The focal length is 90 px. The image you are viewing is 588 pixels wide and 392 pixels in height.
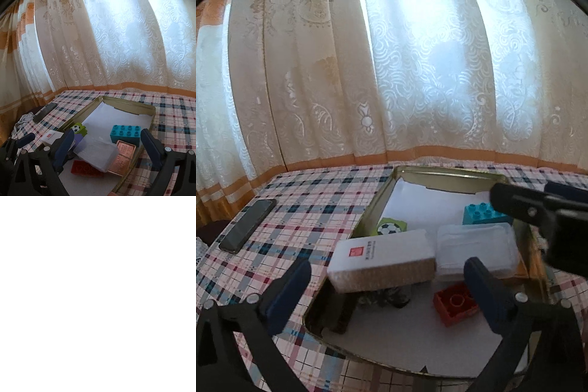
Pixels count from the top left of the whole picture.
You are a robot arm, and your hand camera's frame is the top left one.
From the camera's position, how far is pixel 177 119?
19.8 cm

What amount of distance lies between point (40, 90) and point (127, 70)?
0.84 meters

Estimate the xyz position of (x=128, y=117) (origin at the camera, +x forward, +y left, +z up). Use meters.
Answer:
(0.266, -0.091, -0.058)

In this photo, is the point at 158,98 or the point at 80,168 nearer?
the point at 80,168

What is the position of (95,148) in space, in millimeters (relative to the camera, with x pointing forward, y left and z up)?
(151, 6, -92)

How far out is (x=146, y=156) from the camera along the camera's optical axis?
0.490ft

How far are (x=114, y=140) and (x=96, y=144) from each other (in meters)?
0.05

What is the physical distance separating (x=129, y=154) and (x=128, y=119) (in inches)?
4.87

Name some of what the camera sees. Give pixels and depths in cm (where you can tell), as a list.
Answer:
- clear plastic box (95, 155)
- green football block (78, 129): 23.1 cm
- copper tin (123, 155): 14.6 cm
- red brick (86, 168): 13.8 cm
- teal brick (125, 134): 17.3 cm

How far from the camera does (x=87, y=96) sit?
47.4 cm

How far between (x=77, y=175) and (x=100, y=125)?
0.16 meters

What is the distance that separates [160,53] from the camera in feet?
0.80

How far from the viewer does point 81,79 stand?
1.741 feet

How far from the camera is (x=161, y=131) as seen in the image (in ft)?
0.62

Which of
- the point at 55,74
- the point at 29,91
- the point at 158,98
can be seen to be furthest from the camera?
the point at 29,91

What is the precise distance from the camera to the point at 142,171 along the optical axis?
0.12 metres

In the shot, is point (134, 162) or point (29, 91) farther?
point (29, 91)

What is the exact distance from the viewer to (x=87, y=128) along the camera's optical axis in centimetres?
26.4
